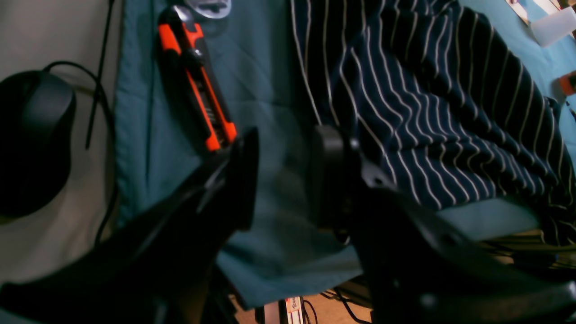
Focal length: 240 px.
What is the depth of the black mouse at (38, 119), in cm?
17.8
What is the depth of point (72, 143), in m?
0.19
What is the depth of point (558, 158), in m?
0.43
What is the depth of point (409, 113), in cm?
34.6
